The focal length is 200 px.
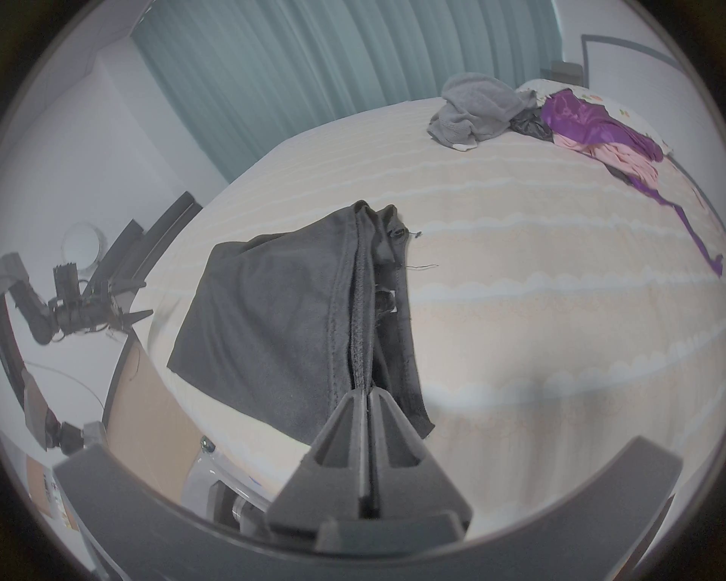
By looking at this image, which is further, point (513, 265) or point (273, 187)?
point (273, 187)

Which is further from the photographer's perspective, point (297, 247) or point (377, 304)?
point (297, 247)

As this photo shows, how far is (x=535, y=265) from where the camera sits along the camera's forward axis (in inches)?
5.03

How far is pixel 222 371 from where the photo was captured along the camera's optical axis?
0.503 ft

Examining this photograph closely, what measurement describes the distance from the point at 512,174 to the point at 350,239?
0.241 meters

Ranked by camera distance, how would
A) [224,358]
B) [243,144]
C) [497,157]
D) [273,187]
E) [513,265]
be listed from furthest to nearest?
[243,144] → [273,187] → [497,157] → [224,358] → [513,265]

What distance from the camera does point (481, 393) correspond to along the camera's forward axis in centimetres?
9.8

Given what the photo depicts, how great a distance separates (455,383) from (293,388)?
10.7 centimetres

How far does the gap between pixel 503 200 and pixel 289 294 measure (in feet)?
0.804

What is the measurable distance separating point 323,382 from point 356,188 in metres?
0.274

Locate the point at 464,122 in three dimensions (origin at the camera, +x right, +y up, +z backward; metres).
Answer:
(0.168, 0.276, -0.237)

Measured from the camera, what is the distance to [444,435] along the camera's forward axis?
92 millimetres

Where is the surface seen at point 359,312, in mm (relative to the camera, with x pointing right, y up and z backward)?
(-2, -14, -128)

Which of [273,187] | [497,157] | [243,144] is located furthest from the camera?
[243,144]

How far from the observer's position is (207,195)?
174.2 cm

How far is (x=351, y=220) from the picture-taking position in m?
0.175

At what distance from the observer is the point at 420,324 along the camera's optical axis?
0.137 m

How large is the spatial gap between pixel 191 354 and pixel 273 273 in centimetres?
14.8

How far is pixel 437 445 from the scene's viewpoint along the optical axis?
0.090m

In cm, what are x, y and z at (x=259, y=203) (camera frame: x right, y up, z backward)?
(-24.8, 21.0, -41.3)

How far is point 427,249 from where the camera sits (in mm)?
173

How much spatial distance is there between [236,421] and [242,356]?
0.194 feet

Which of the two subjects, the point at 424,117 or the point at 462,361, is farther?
the point at 424,117
